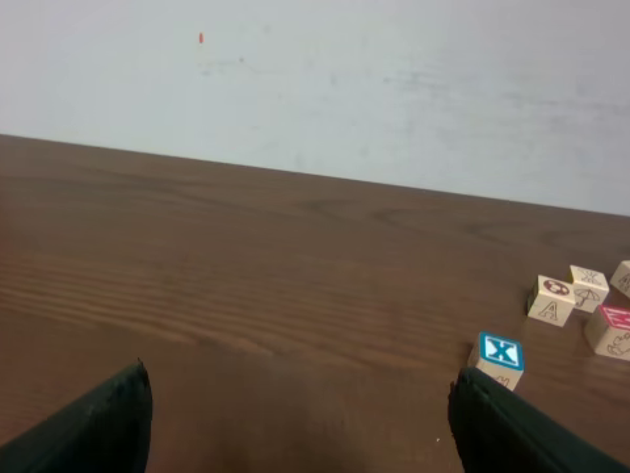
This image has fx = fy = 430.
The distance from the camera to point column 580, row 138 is 555 millimeters.
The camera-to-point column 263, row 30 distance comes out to 523 millimeters.
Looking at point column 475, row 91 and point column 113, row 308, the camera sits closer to point column 113, row 308.
